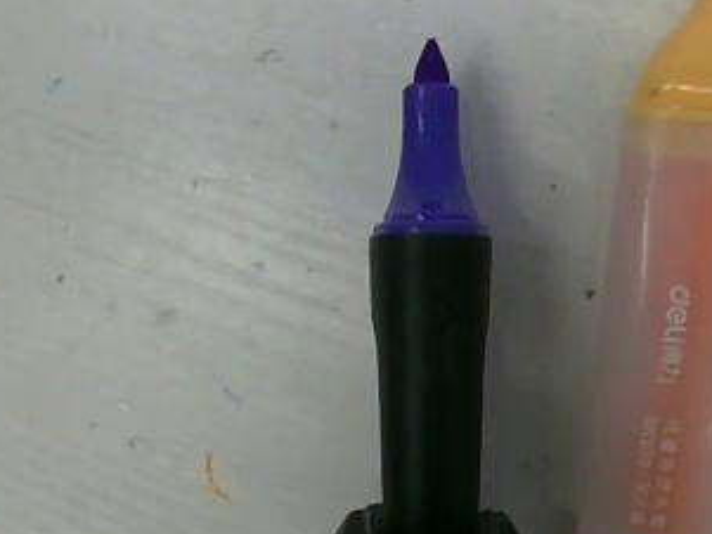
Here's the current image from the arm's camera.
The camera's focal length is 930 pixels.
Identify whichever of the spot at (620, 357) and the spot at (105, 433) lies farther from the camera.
spot at (105, 433)
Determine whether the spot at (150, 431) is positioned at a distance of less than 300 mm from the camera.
Yes.
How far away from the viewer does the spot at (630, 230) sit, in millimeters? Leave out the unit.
126
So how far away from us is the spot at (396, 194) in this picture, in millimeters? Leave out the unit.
128
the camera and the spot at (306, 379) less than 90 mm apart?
No.
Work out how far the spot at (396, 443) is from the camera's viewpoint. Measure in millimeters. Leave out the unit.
124
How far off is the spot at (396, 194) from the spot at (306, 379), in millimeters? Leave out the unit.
42
